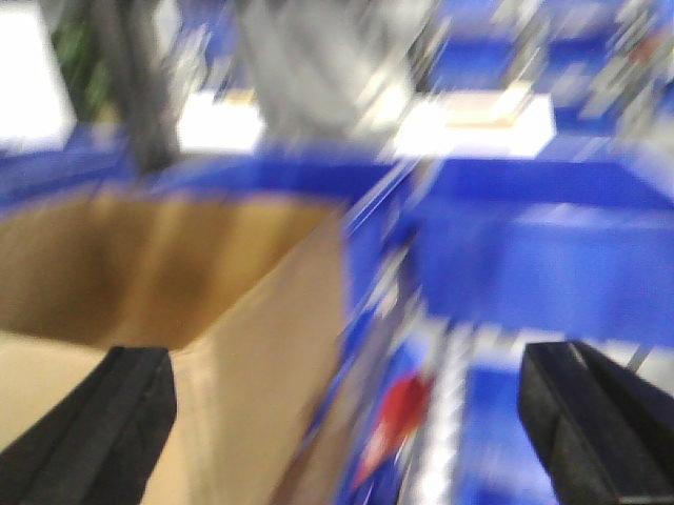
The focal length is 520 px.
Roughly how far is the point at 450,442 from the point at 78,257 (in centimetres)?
45.2

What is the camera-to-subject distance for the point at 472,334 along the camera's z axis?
72.0cm

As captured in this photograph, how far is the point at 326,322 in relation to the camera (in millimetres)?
492

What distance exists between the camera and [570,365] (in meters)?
0.10

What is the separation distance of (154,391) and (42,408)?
0.814ft

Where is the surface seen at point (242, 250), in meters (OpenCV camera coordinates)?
(-0.105, 0.018, 0.585)

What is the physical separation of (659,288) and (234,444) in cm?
52.9

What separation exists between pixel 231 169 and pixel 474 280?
1.343ft

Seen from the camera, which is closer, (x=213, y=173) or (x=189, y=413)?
(x=189, y=413)

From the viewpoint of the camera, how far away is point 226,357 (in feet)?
0.98

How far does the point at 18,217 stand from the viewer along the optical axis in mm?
520

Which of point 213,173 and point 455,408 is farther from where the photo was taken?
point 213,173

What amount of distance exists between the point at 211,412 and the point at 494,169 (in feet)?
2.50

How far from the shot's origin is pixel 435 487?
0.48 metres

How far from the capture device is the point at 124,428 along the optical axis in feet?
0.30

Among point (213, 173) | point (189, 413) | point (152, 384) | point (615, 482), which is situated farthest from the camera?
point (213, 173)

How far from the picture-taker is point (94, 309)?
0.61 metres

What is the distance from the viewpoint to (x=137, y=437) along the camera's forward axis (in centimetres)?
9.8

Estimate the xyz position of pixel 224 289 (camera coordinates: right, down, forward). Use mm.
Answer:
(-129, 63, 604)

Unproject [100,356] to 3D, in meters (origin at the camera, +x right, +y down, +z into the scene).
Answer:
(-0.121, 0.062, 0.271)

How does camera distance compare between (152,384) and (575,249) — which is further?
(575,249)

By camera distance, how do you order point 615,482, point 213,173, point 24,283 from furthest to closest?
point 213,173 > point 24,283 > point 615,482

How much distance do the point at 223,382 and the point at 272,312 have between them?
81mm
